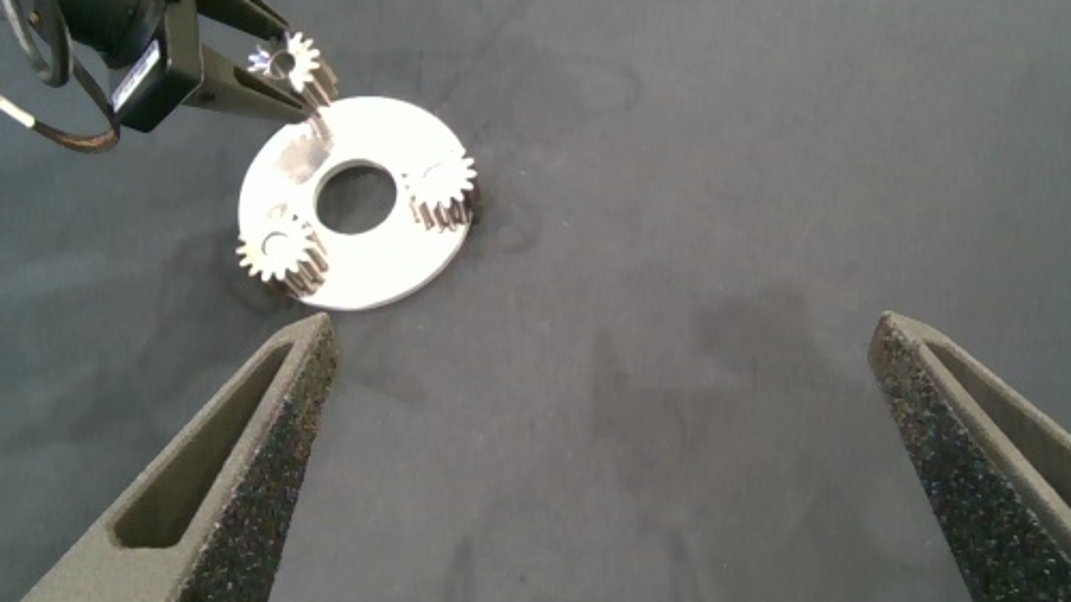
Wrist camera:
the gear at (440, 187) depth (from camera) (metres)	0.386
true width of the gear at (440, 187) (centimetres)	3.7
